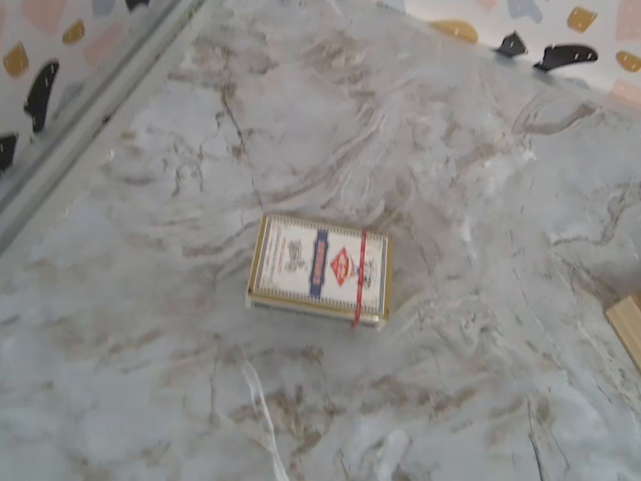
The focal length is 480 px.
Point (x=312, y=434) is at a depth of 10.7 in.
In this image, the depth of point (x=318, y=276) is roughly 11.9 in.
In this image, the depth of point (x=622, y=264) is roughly 14.4 in.
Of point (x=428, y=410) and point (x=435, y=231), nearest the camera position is point (x=428, y=410).
